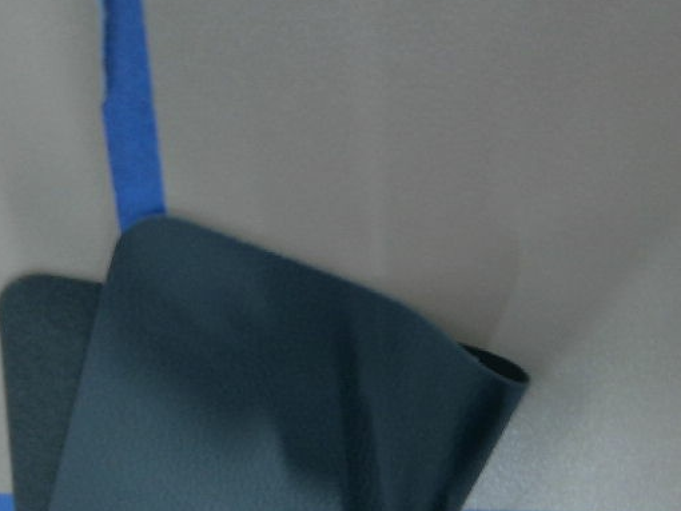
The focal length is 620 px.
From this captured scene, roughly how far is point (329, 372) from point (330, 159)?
47mm

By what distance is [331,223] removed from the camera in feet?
0.414

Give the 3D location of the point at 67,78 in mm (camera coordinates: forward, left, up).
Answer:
(117, 51, 33)

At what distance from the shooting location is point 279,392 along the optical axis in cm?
13.7

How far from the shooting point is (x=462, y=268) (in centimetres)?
12.9

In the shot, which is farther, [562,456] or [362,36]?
[562,456]

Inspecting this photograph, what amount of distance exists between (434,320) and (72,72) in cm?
8.7

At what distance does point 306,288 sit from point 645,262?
70 millimetres

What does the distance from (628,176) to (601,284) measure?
0.92 inches

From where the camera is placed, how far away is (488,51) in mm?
111

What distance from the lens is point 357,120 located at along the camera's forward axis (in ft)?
0.386

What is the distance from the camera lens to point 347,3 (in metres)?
0.109

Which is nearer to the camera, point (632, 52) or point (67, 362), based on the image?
point (632, 52)

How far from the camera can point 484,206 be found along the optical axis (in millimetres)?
123

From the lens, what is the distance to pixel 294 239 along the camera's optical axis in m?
0.128

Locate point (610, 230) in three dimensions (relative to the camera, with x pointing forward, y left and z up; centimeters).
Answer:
(12.3, -5.5, 0.5)

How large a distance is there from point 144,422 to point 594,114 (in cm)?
11.7

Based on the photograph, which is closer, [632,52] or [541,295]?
[632,52]

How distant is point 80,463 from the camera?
0.150m

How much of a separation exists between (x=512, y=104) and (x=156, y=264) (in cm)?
7.8

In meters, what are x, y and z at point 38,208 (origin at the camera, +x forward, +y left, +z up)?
(0.128, 0.062, 0.010)
